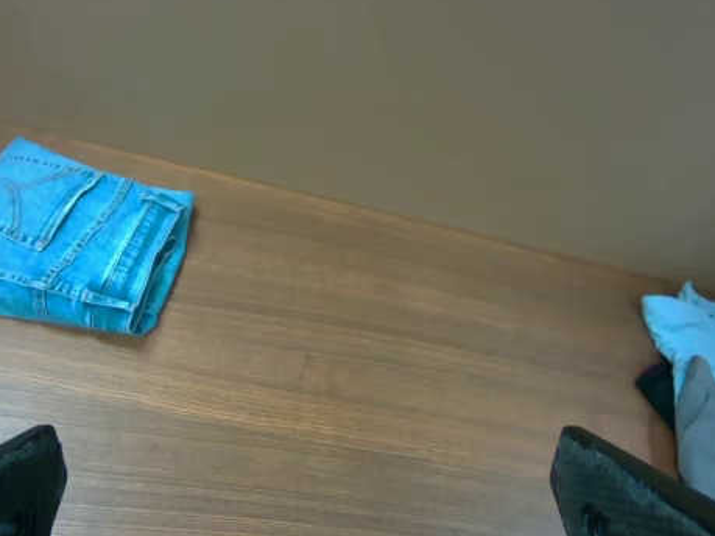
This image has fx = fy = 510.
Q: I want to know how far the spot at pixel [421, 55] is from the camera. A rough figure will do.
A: It's 61 cm away.
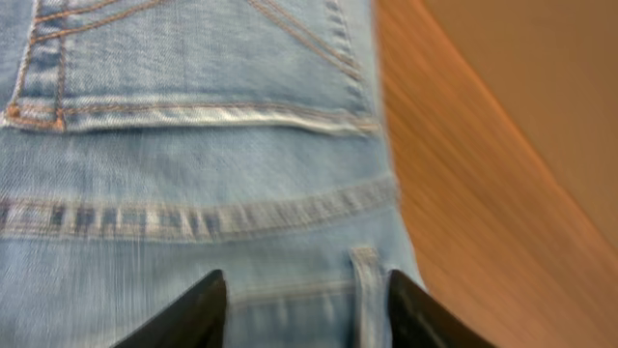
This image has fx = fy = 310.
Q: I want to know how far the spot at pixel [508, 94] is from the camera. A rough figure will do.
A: It's 29 cm away.
